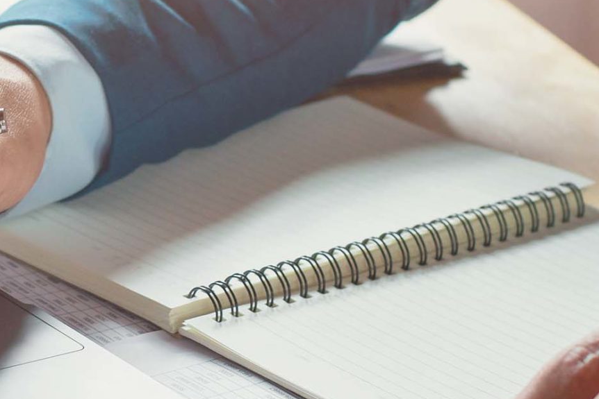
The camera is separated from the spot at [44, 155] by 33.6 inches.
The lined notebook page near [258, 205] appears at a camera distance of 34.3 inches.
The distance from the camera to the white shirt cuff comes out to 34.5 inches.
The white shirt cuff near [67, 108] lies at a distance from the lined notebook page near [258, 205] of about 3.2 inches.
